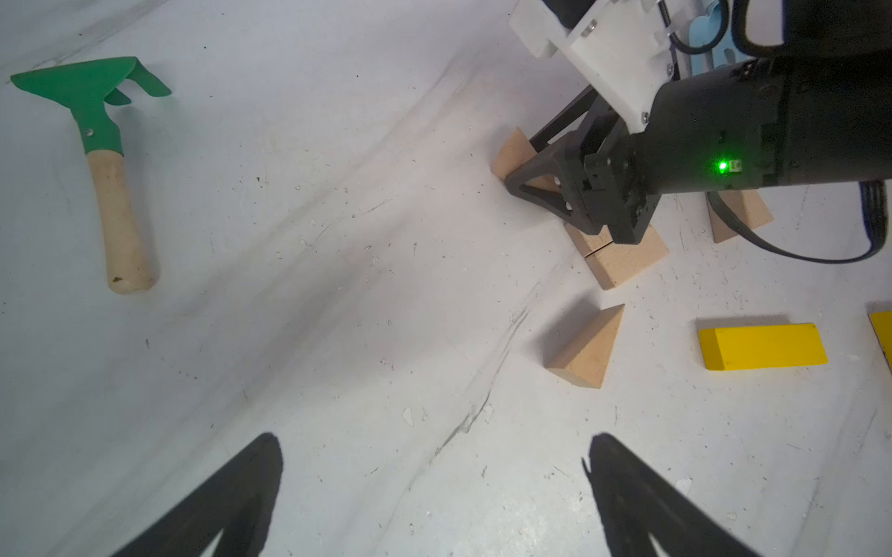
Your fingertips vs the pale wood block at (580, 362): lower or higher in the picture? lower
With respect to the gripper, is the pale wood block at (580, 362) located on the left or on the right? right
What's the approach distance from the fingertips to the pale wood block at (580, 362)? 10 cm
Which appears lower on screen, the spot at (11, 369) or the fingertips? the fingertips
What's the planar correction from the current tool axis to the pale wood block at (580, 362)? 9 cm to the right, 5 cm down
